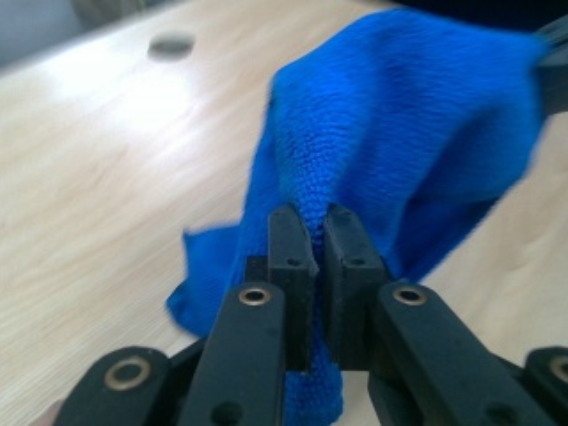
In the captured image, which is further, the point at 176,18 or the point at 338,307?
the point at 176,18

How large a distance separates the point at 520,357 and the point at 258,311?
207mm

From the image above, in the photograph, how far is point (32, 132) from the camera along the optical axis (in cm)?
31.6

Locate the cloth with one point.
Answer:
(391,134)

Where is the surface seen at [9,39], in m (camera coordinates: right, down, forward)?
(-1.129, -0.713, 1.533)

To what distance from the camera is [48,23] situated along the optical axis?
163.4 centimetres

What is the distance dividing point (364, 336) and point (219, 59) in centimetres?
38.3

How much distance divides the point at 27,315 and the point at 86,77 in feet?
0.834

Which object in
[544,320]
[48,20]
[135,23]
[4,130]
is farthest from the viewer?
[48,20]

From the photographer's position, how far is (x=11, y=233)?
0.817ft

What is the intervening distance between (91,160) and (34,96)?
11.6 cm

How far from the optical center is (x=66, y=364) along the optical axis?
0.648ft

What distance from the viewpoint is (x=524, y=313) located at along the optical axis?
0.751ft

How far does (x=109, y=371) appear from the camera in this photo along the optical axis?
0.056 meters

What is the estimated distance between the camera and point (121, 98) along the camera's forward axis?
1.152 feet

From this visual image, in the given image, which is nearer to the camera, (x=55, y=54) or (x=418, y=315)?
(x=418, y=315)

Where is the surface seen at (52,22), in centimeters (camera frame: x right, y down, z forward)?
(-101.8, -83.9, 164.4)

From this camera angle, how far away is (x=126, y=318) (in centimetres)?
21.5
